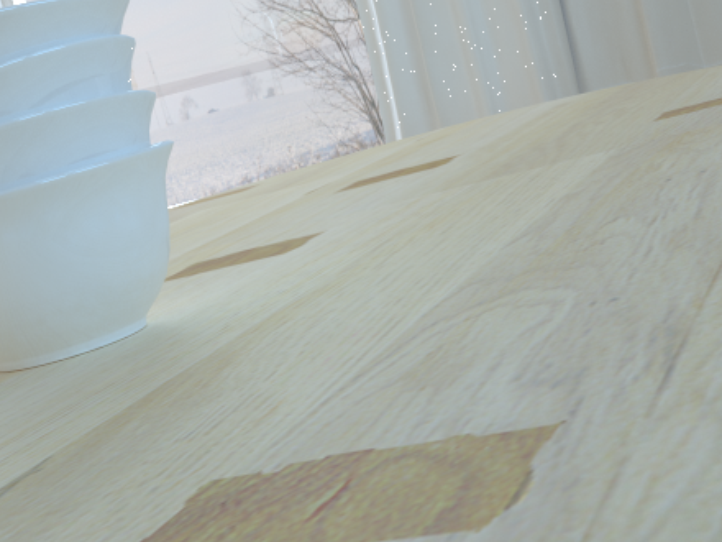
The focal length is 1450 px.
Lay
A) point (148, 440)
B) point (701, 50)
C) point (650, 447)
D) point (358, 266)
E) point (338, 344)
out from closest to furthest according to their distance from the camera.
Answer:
point (650, 447)
point (148, 440)
point (338, 344)
point (358, 266)
point (701, 50)

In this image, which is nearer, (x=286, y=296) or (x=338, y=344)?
(x=338, y=344)

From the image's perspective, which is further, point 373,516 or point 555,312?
point 555,312

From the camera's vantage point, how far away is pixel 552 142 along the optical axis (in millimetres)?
1076

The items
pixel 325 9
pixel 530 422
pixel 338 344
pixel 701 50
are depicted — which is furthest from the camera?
pixel 325 9

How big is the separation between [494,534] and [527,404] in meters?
0.09

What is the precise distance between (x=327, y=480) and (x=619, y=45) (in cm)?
243

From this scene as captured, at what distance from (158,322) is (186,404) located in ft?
0.73

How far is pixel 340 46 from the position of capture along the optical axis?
3.04 m

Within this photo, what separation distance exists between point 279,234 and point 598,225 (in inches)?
14.9

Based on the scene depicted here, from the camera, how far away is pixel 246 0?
3.09 m

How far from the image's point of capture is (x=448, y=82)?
2.77m

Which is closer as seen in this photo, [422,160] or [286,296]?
[286,296]

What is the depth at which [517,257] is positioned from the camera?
0.59 meters

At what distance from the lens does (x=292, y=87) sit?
10.2 feet

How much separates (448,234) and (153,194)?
151 mm

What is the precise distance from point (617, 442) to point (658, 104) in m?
0.86

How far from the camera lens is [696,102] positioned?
106 centimetres

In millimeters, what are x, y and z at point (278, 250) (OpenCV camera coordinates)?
(-49, -12, 867)

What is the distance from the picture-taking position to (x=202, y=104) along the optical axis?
10.4 feet

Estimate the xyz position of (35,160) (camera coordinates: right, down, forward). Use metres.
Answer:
(-0.14, -0.05, 0.62)

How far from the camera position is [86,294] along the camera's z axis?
2.09 ft

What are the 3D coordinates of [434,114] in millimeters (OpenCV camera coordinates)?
(138, -301, 2836)
